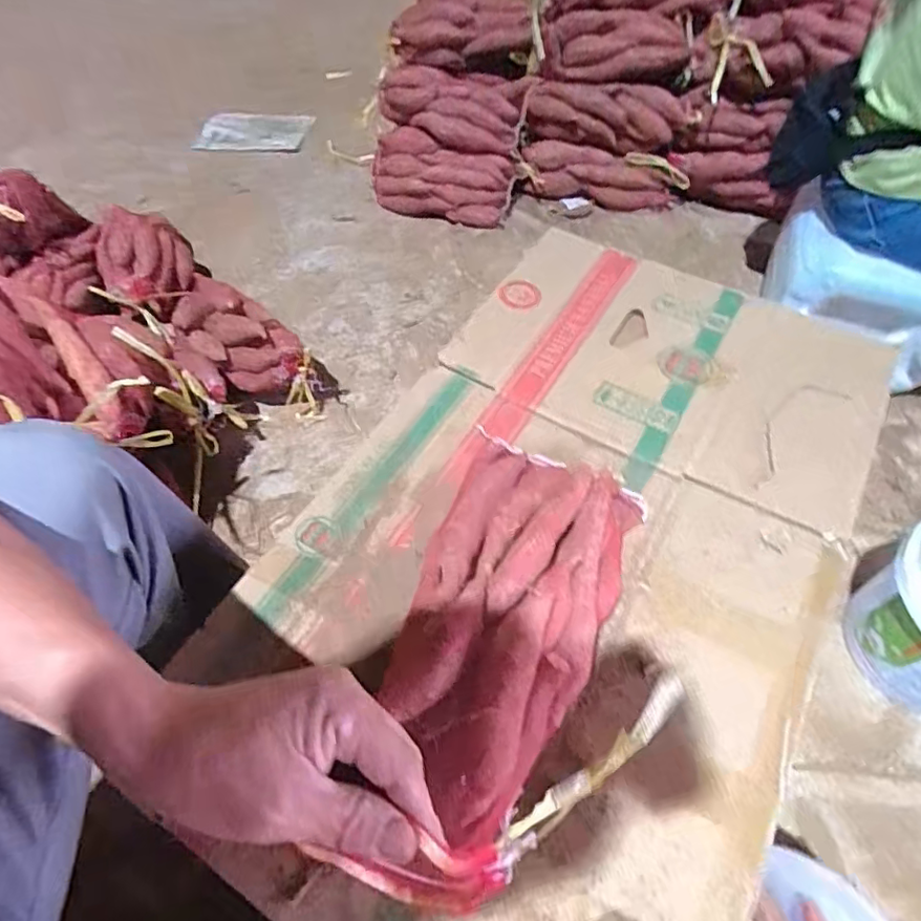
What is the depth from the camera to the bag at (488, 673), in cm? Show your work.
Edge pixels: (559, 463), (399, 892)
True size across the line of sight ≈ 32.8 cm
Size in the image = √((559 − 399)² + (892 − 463)²) = 458 px
Focal length ≈ 590 px
Distance from the camera = focal length × true size / size in the image = 590 × 32.8 / 458 = 42.3 cm
